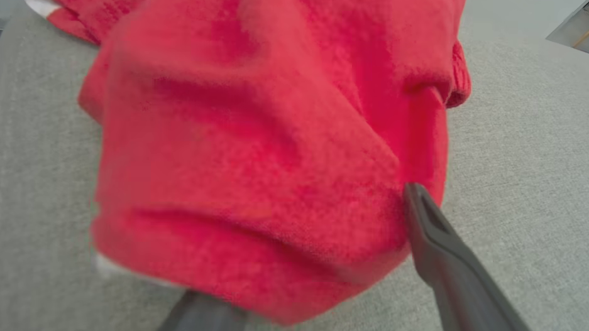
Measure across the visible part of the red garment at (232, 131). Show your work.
Real size ≈ 11.4 cm
Opposite edges: (103, 131), (446, 131)
Apparent size = 446 − 103 = 343 px
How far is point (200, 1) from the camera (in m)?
0.10
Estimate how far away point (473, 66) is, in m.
0.26
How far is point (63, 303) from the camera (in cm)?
10.2
